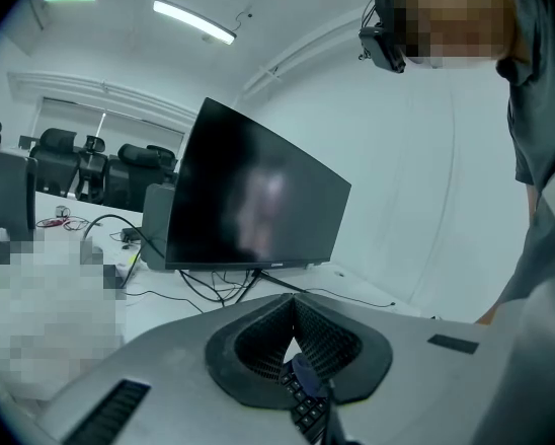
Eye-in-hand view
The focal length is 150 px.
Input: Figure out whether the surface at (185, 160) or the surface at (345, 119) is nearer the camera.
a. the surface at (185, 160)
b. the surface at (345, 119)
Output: a.
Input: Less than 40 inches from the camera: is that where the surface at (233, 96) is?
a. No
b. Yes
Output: a.
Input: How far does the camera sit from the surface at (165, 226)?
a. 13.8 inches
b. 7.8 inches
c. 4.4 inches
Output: a.
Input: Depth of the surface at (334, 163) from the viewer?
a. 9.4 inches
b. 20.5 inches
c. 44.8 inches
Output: c.
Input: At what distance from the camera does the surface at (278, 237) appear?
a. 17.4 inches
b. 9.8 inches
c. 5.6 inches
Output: a.
